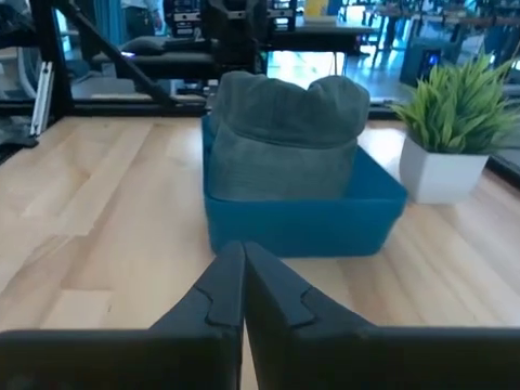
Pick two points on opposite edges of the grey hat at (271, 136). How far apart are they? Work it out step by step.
Physical size ≈ 15.5 cm
Endpoints: (214, 134), (357, 141)
Size in pixels = sqrt((357 - 214)^2 + (141 - 134)^2) = 143 px
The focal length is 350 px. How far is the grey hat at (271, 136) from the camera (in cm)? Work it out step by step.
Depth = focal length * physical size / size in pixels = 350 * 15.5 / 143 = 37.9 cm
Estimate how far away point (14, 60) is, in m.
0.72
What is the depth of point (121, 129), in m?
0.66
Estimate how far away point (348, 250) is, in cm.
33.0
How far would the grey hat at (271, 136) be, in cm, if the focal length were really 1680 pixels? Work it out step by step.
Depth = focal length * physical size / size in pixels = 1680 * 15.5 / 143 = 182.1 cm
